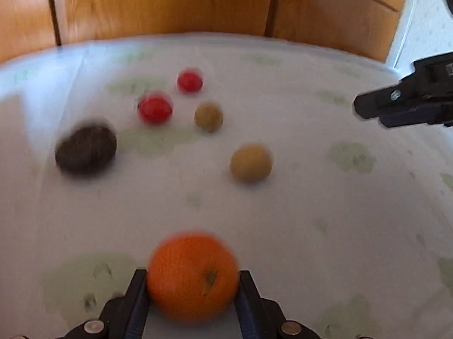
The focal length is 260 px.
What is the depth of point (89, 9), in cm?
31.7
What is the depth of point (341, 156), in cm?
20.3
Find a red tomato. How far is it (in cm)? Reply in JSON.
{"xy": [189, 81], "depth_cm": 23.4}
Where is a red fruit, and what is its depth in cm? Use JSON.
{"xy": [153, 106], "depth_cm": 19.7}
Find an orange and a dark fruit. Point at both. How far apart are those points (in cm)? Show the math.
Orange: pixel (192, 271), depth ≈ 9.6 cm
Dark fruit: pixel (89, 149), depth ≈ 15.4 cm
Gap in the image plane ≈ 8.8 cm
Depth gap = 15.4 − 9.6 = 5.8 cm
Distance = √(gap in the image plane² + depth gap²) = √(8.8² + 5.8²) = 10.5 cm
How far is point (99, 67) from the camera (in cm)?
27.9
